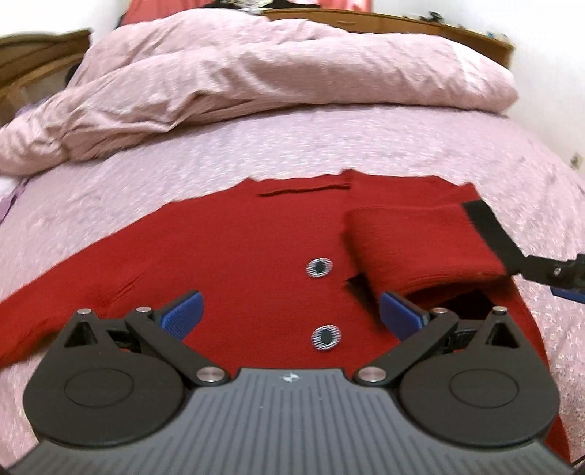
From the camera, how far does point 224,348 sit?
0.209 m

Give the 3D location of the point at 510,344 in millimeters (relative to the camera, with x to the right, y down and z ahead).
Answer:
(73, 38, 63)

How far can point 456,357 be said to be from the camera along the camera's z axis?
59 millimetres

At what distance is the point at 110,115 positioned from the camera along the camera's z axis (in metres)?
0.490

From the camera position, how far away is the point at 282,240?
301mm

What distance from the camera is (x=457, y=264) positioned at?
207mm

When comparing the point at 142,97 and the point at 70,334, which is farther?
the point at 142,97

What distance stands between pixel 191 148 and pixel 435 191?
440 millimetres

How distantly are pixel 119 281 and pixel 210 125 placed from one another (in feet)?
1.438

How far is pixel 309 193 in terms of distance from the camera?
36.7 centimetres

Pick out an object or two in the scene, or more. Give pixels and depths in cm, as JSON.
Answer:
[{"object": "red sweater", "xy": [238, 256], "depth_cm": 28.4}, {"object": "big bed", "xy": [154, 190], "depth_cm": 41.0}, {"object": "puffy blanket", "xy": [256, 73], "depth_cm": 52.7}]

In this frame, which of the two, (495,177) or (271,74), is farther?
(271,74)

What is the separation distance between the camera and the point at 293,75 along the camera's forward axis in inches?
21.28

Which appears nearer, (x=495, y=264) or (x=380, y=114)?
(x=495, y=264)

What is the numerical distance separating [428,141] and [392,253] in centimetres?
37.4

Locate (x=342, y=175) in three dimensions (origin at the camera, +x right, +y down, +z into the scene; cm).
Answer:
(7.4, -7.9, 39.6)

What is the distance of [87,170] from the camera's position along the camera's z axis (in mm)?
491

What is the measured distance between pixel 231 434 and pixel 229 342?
18.5 cm
